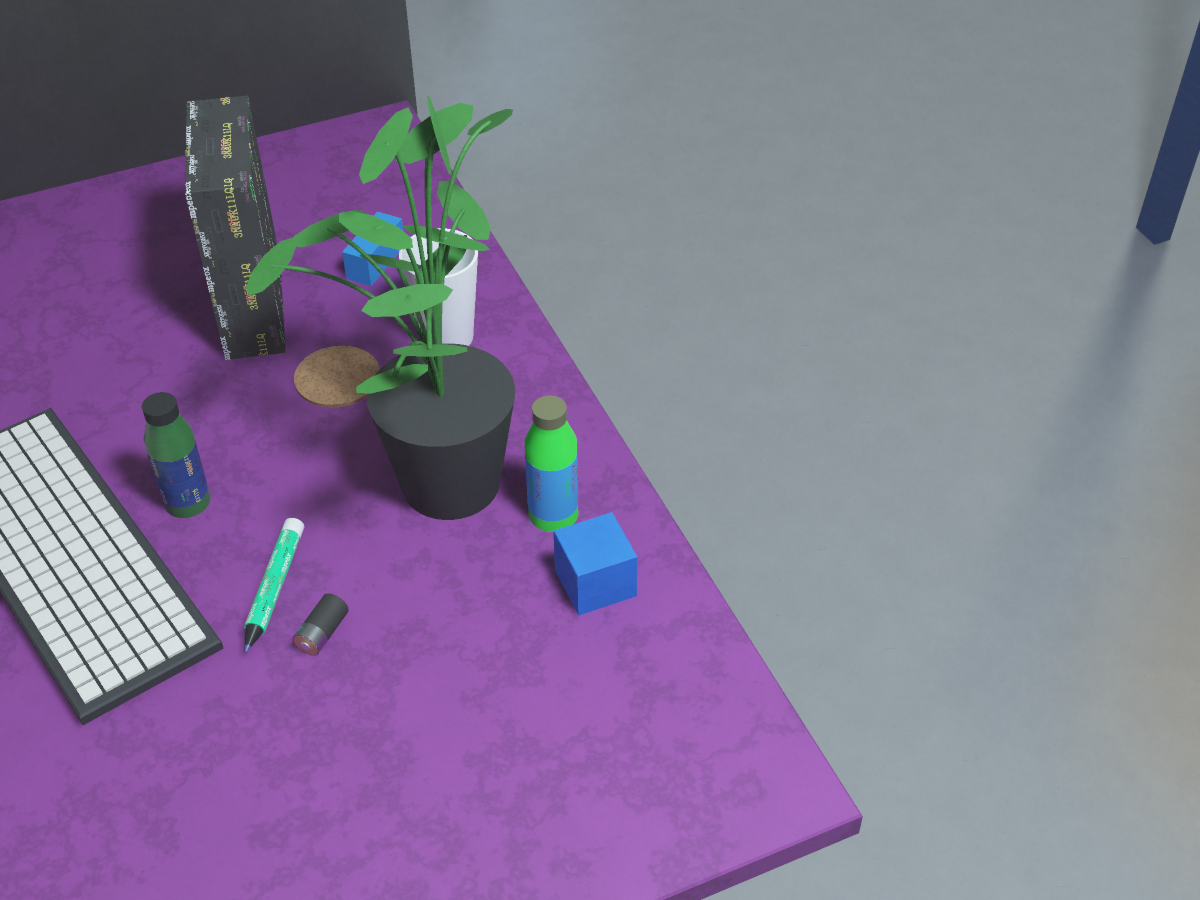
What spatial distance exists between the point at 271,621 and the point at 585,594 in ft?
0.909

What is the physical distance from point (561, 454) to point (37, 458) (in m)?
0.513

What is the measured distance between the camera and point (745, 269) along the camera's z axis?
8.783 feet

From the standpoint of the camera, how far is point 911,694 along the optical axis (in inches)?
81.52

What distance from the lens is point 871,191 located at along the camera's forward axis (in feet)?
9.276

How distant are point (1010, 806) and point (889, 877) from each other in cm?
19.1

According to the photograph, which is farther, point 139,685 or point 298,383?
point 298,383

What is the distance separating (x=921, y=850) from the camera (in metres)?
1.912

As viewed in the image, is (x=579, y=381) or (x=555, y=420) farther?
(x=579, y=381)

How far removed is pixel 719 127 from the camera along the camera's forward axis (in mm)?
2967

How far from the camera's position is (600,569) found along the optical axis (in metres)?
1.335

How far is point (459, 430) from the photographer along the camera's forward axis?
1360 mm

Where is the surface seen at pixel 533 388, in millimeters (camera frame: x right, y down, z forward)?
(-67, -62, 1567)

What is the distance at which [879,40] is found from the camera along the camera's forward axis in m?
3.176

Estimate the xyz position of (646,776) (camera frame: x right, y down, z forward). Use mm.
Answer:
(37, 263, 1257)

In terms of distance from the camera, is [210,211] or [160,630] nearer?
[160,630]

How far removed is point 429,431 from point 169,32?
66.8cm
